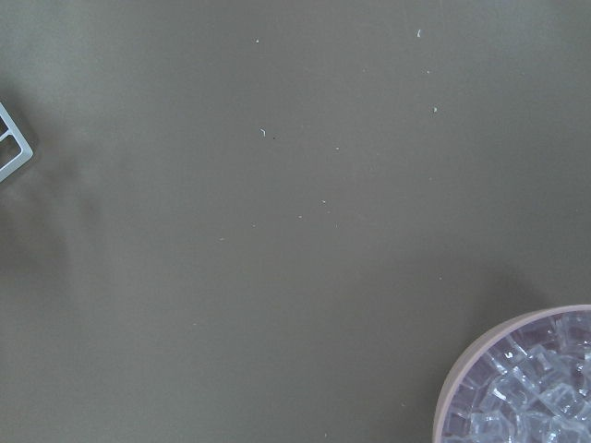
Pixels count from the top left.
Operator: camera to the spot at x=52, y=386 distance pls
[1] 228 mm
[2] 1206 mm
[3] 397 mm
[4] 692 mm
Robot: 3
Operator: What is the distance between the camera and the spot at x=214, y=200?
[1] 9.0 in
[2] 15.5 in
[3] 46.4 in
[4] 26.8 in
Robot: 2
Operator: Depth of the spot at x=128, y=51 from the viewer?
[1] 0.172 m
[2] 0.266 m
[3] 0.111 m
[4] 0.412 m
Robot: 4
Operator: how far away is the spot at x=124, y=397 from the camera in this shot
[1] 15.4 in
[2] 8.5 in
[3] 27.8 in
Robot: 1
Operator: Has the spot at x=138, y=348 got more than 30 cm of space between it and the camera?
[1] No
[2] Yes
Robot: 2
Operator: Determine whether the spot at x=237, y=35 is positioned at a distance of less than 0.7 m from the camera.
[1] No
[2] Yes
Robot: 2
